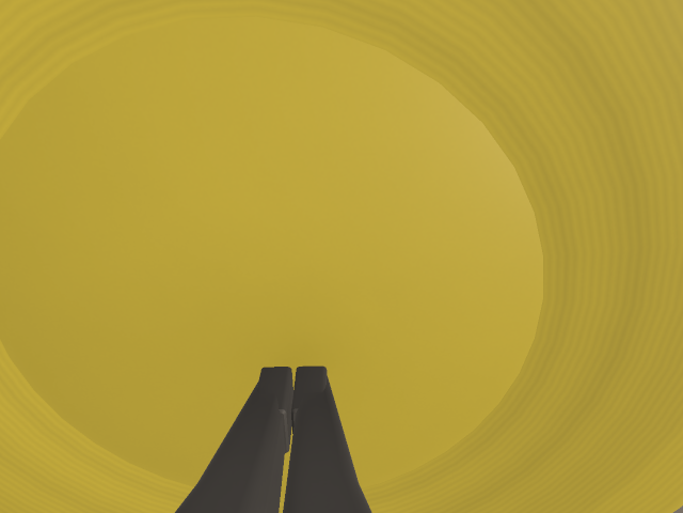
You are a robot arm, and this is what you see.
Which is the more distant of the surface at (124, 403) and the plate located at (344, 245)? The surface at (124, 403) is farther.
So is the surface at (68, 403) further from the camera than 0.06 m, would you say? yep
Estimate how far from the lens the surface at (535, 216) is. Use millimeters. 90 mm or so.
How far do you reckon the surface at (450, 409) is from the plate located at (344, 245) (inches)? It's about 2.3 in.
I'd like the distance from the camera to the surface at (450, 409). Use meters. It's about 0.116 m away.
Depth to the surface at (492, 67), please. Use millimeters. Its depth is about 74 mm.
